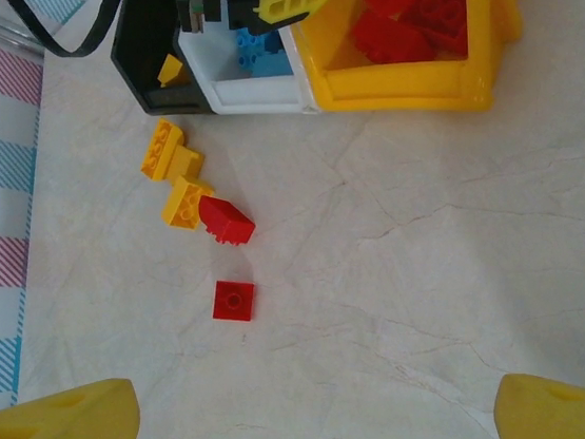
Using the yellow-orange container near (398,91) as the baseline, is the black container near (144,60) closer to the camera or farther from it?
farther
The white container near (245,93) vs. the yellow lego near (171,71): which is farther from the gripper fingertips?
yellow lego
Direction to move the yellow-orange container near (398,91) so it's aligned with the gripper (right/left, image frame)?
left
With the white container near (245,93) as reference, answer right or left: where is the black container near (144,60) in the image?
left
